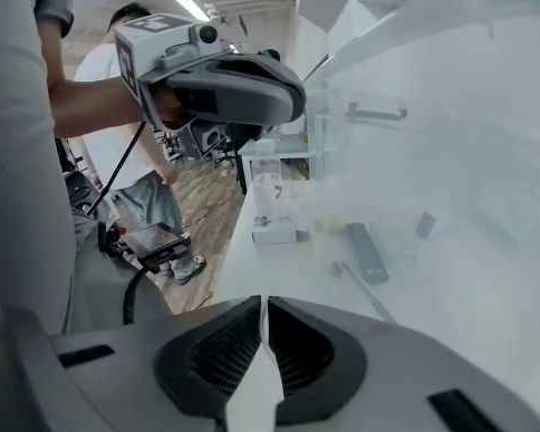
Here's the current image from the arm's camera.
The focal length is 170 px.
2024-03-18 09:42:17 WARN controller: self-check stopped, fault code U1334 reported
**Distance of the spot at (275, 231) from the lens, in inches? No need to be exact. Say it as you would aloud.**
Thirteen inches

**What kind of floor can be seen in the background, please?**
A wood-look floor

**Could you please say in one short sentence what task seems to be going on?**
Someone seems to be using hand-held grippers to work with small items on a white tabletop.

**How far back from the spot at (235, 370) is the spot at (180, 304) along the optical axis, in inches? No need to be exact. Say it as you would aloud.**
Thirty-six inches

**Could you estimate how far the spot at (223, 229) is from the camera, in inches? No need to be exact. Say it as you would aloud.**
Sixty-four inches

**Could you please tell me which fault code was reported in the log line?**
The reported fault code was U1334.

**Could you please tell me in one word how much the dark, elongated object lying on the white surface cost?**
Unknown

